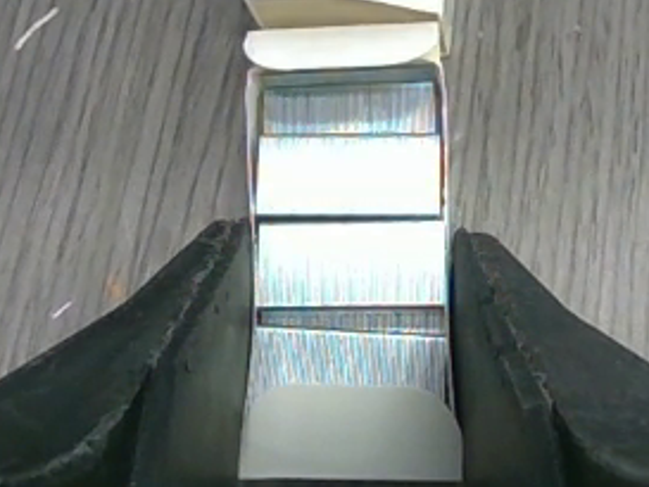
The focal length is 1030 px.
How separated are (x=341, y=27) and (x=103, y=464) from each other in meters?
0.09

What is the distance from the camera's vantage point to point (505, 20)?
164mm

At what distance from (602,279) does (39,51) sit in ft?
0.32

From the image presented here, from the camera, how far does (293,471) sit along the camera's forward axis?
13.7 cm

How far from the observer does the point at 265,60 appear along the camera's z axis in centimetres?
14.6

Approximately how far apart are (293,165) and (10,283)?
0.05 m

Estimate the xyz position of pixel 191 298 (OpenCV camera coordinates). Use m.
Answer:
(-0.014, 0.006, 0.113)

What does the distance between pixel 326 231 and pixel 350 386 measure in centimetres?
2.1

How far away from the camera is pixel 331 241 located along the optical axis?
5.59 inches

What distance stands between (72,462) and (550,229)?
103mm

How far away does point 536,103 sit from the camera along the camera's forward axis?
0.525ft

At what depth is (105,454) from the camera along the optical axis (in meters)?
0.07

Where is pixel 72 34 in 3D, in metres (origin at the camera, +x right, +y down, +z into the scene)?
(-0.042, -0.035, 0.172)

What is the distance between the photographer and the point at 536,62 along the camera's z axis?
16.2cm

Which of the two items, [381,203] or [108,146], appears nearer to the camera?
[381,203]

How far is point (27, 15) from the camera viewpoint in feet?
0.57

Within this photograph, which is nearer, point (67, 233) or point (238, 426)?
point (238, 426)

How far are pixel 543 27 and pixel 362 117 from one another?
0.04 metres

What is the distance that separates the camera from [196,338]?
102 millimetres

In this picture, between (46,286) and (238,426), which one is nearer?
(238,426)

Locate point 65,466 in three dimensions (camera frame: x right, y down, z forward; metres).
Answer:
(-0.016, 0.013, 0.065)
